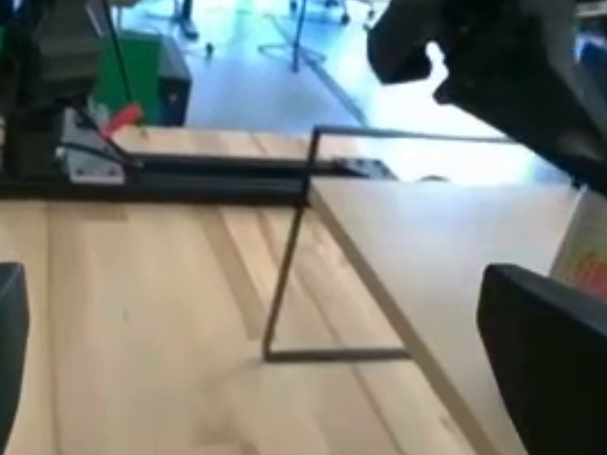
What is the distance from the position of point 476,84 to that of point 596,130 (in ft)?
0.150

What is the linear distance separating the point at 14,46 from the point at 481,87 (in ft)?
1.433

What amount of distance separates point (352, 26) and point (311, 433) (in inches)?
186.98

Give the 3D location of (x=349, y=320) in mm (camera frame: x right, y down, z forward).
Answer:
(34, 72, 598)

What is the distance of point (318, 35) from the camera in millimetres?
4675

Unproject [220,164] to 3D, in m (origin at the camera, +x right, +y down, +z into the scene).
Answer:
(-0.088, -0.067, 0.766)

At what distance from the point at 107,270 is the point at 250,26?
427.2 cm

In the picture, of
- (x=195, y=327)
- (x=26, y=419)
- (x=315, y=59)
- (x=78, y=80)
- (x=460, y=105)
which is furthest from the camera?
(x=315, y=59)

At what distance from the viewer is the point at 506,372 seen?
0.351 ft

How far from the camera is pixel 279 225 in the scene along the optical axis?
0.710 m

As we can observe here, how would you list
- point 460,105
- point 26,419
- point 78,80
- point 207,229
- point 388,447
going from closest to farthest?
point 460,105
point 26,419
point 388,447
point 78,80
point 207,229

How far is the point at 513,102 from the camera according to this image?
0.284 m

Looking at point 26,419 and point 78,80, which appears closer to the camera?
point 26,419

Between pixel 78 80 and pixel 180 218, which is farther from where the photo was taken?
pixel 180 218

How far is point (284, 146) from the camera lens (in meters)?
0.881

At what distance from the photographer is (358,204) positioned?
44.6 cm

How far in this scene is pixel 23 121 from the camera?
2.043 feet

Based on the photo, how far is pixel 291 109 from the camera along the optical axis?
138.06 inches

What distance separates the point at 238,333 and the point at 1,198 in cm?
26.5

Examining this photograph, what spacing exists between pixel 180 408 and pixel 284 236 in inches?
10.09

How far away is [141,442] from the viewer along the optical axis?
439mm

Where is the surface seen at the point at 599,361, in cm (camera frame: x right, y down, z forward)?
(3.2, 1.5, 8.8)

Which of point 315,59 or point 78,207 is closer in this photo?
point 78,207
